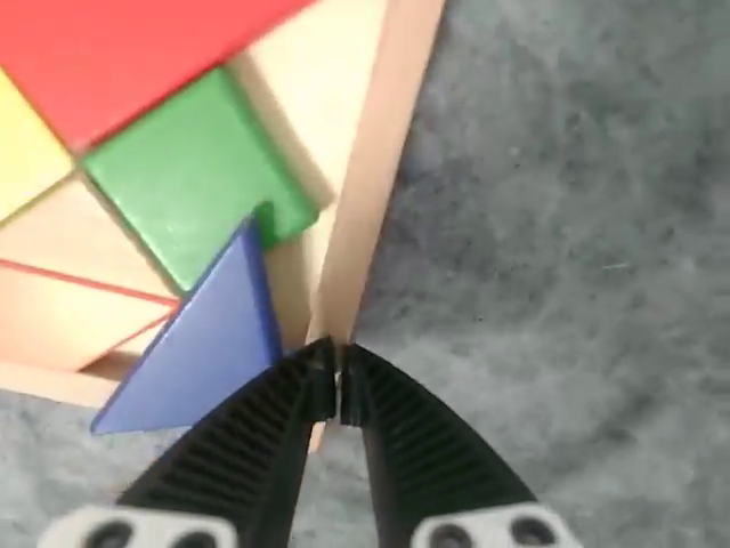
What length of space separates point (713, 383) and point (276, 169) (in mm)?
120

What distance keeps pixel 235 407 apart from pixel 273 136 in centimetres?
5.6

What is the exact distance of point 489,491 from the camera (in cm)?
8.2

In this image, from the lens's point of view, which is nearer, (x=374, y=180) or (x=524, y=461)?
(x=374, y=180)

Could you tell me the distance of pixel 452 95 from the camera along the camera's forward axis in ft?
0.36

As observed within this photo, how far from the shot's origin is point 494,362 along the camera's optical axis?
133 mm

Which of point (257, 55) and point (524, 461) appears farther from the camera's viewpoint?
point (524, 461)

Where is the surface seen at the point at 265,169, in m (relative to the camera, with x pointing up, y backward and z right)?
(0.020, -0.107, -0.019)

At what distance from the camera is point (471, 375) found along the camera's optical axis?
0.14 metres

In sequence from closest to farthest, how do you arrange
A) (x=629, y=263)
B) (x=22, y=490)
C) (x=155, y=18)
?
(x=155, y=18) < (x=629, y=263) < (x=22, y=490)

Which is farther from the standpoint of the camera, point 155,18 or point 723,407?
point 723,407

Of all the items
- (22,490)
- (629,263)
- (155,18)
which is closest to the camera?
(155,18)

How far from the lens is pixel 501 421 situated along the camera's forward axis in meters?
0.14

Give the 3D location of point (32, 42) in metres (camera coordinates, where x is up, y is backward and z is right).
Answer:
(0.043, -0.100, -0.063)

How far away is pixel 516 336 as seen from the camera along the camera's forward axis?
0.427 ft

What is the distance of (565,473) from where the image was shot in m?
0.14

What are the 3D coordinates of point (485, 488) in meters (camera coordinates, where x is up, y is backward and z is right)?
(-0.035, -0.082, 0.020)

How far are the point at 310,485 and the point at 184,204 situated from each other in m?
0.09

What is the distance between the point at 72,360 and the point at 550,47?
130mm

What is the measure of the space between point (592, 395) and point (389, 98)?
0.09 meters

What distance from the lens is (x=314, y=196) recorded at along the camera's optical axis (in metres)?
0.12

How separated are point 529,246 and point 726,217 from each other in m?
0.04

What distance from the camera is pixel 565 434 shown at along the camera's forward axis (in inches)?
5.46
